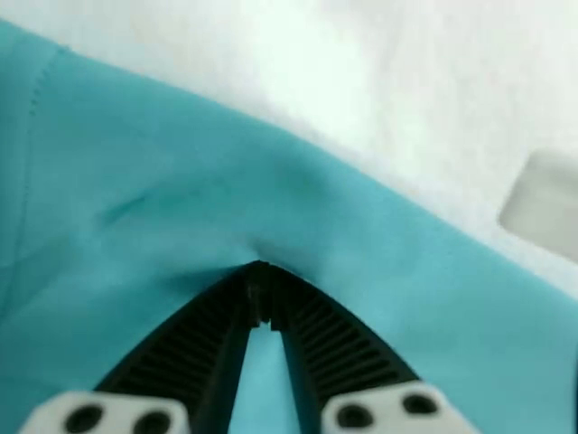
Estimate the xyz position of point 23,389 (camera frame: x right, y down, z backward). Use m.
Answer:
(-0.091, 0.059, -0.140)

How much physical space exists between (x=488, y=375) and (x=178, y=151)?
0.141 meters

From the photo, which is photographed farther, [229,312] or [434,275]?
[434,275]

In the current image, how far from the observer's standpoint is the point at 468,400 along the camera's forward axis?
0.518ft

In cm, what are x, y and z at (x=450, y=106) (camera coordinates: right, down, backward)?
(5.4, -3.7, -13.9)

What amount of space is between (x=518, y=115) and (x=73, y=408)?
152 millimetres

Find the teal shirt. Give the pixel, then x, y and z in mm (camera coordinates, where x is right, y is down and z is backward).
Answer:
(135, 208), at (-49, -3, -131)

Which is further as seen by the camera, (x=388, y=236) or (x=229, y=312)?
(x=388, y=236)

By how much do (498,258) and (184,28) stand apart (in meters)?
0.133

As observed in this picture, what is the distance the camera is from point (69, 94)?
0.122m

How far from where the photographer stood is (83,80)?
0.403 ft

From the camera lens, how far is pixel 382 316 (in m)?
0.146

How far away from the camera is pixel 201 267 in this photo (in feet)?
0.452

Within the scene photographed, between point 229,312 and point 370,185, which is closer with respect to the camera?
point 229,312

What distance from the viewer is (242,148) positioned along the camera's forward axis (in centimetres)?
12.9

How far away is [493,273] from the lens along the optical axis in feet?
0.488

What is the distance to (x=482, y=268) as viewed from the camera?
0.148 meters

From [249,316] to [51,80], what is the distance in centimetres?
9.1
